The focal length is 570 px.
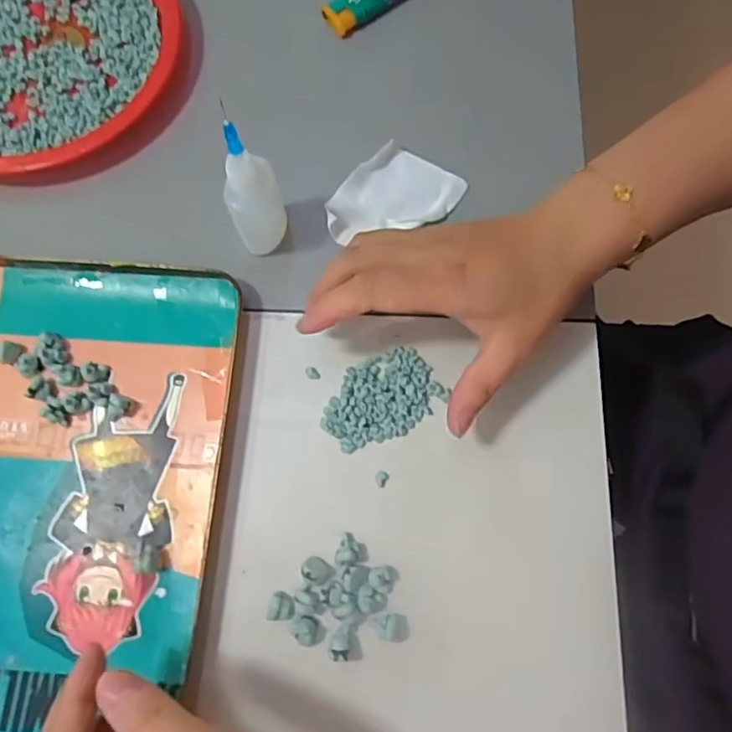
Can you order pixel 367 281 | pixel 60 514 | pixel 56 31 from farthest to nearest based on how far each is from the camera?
1. pixel 56 31
2. pixel 60 514
3. pixel 367 281

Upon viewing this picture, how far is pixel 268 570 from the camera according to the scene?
27.4 centimetres

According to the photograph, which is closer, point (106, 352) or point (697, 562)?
point (697, 562)

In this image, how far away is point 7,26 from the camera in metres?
0.361

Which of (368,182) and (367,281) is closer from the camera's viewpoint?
(367,281)

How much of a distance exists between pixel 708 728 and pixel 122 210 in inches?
18.39

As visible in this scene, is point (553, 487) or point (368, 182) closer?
point (553, 487)

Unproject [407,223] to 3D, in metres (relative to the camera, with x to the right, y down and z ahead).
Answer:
(0.024, -0.081, 0.323)

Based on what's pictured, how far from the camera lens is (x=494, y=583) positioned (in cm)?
28.1

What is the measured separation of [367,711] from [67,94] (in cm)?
38.2

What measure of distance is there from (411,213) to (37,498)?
0.248 meters

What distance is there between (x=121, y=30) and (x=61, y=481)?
0.915 feet

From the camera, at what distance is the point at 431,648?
0.879ft

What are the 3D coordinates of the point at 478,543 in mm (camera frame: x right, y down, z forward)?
(57, 89, 286)

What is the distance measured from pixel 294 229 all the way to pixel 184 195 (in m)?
0.144

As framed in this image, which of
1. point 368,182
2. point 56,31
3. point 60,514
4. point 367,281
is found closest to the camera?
point 367,281

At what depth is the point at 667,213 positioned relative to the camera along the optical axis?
26.7cm

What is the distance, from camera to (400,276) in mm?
254

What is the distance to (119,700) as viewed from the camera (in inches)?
7.87

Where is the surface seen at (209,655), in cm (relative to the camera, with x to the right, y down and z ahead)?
(-7.2, 13.4, 26.3)

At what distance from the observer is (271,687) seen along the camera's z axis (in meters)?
0.260

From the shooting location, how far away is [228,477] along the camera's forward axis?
0.287m
